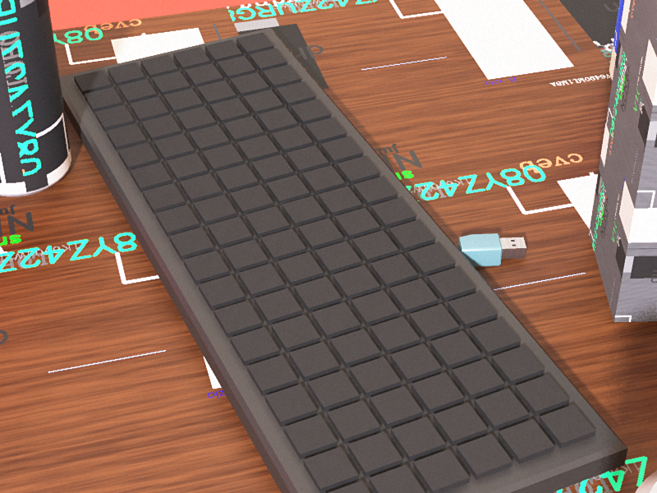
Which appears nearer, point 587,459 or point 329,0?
point 587,459

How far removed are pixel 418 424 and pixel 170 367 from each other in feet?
0.38

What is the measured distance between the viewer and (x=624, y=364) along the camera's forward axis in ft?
1.95

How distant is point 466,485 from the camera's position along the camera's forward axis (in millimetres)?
523

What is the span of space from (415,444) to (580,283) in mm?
143

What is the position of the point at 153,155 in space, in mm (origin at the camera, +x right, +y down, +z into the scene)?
(-87, -45, 685)

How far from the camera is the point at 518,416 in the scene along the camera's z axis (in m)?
0.55

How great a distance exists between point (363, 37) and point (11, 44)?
0.24 metres

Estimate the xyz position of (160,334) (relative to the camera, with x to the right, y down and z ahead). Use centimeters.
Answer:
(-7.5, 3.9, 60.8)

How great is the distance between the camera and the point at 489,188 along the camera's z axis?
69.2cm

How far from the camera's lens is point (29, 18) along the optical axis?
2.066 feet

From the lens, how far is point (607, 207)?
623 millimetres

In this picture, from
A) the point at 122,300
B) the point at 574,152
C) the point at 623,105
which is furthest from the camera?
the point at 574,152

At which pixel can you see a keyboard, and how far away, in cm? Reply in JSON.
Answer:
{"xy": [326, 284], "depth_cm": 60.9}

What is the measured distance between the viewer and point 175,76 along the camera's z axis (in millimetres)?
742

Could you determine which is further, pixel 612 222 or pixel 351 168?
pixel 351 168

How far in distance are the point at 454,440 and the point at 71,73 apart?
0.35m

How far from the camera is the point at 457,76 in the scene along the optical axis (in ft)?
2.54
